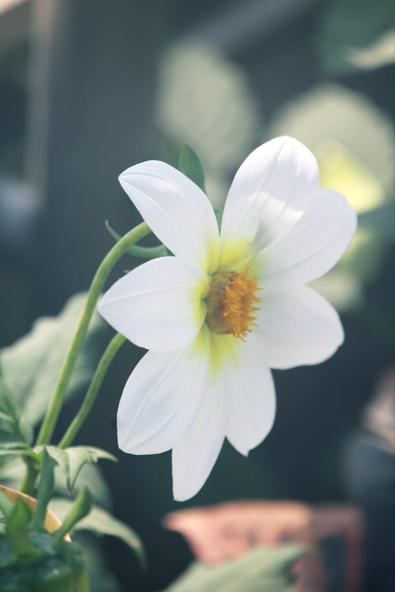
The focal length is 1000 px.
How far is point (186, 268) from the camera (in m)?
0.22
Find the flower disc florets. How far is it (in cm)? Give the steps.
Pixel: (232, 303)
Endpoints: (229, 332), (234, 271)
Size in pixels = √((234 - 229)² + (332 - 271)²) = 61 px
True size ≈ 1.5 cm
Distance from the camera = focal length × true size / size in pixels = 1000 × 1.5 / 61 = 24.6 cm
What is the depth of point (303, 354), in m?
0.25
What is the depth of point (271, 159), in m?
0.23
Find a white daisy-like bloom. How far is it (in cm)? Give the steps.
Pixel: (225, 305)
Endpoints: (175, 498), (285, 137)
Size in pixels = √((285 - 175)² + (498 - 137)²) = 377 px
True size ≈ 8.8 cm
Distance from the camera = focal length × true size / size in pixels = 1000 × 8.8 / 377 = 23.3 cm
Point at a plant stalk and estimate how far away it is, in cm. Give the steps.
Pixel: (92, 390)
Endpoints: (64, 447), (119, 333)
Size in pixels = √((119 - 64)² + (447 - 333)²) = 127 px
True size ≈ 3.1 cm
Distance from the camera = focal length × true size / size in pixels = 1000 × 3.1 / 127 = 24.4 cm
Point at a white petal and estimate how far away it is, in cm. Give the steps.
Pixel: (268, 194)
Endpoints: (223, 260), (303, 145)
Size in pixels = √((303 - 223)² + (260 - 145)²) = 140 px
True size ≈ 3.2 cm
Distance from the camera = focal length × true size / size in pixels = 1000 × 3.2 / 140 = 22.9 cm
